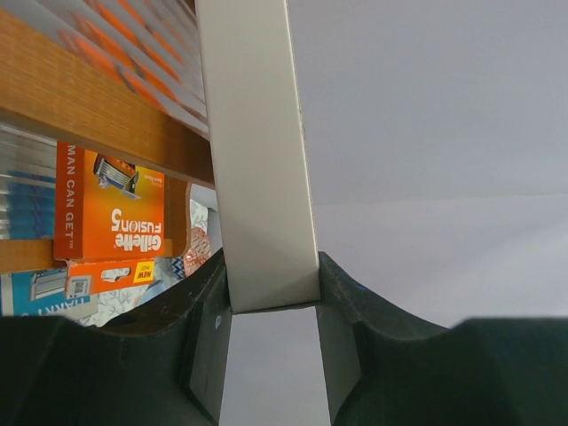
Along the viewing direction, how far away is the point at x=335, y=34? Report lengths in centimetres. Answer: 31.7 cm
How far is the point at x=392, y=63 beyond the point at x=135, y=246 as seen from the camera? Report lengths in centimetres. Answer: 7.9 cm
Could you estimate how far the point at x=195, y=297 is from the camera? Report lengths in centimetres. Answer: 9.1 cm
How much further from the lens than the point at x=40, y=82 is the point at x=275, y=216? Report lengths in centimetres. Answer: 4.5 cm
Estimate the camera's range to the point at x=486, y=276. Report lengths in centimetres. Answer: 74.2 cm
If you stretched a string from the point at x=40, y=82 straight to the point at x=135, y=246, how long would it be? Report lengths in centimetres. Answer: 22.2 cm
